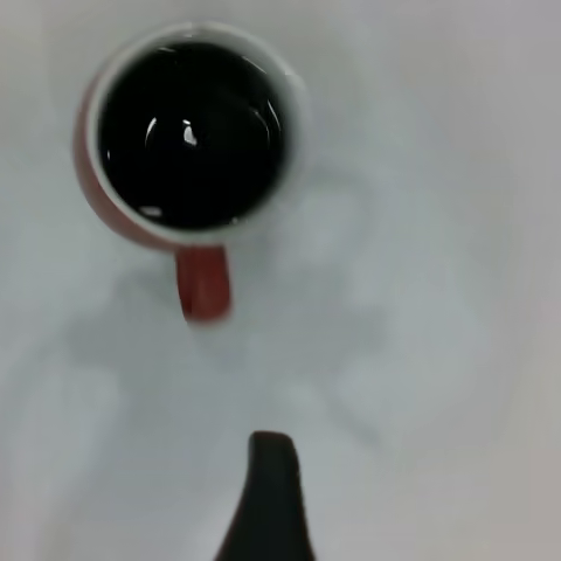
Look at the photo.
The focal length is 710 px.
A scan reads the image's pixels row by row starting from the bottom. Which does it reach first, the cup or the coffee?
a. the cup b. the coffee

a. the cup

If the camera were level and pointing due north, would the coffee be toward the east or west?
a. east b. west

b. west

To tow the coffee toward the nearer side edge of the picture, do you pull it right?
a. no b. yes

a. no

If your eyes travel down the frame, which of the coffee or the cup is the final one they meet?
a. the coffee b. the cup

b. the cup

